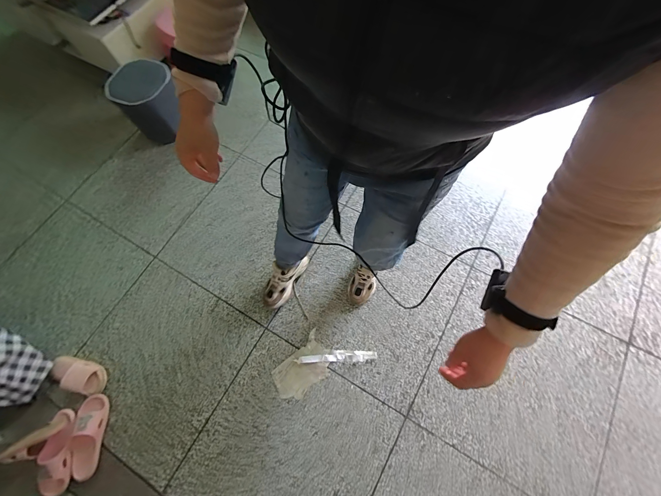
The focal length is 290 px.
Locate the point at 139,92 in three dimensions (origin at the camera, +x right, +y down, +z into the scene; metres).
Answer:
(-0.815, -0.663, 1.222)

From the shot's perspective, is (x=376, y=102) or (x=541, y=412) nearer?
(x=376, y=102)

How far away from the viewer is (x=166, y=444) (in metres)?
1.007

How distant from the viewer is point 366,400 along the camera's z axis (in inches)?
40.34

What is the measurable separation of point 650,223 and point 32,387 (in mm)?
1602

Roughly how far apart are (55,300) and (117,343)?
1.116 feet

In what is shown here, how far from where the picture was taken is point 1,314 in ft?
3.781

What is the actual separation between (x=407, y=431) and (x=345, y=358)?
31.7 centimetres

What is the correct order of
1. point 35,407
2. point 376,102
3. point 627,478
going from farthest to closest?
point 35,407 > point 627,478 > point 376,102

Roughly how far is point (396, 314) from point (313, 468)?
1.957 ft

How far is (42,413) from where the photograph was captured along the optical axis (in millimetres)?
1075

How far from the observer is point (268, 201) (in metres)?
1.306

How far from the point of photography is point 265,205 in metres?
1.303

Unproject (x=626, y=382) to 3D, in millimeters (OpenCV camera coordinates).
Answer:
(1034, 470, 1002)

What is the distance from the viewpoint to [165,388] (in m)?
1.072

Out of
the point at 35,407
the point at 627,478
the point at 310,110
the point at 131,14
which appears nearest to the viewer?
the point at 310,110

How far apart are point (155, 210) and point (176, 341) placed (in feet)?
1.976

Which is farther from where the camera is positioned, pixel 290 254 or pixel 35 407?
pixel 35 407

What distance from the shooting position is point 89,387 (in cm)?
104.2

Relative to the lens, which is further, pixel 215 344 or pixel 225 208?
pixel 225 208

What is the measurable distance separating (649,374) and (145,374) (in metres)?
1.835

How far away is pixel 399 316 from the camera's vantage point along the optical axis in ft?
3.698

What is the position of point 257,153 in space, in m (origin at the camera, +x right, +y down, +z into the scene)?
(-0.360, -0.467, 1.419)
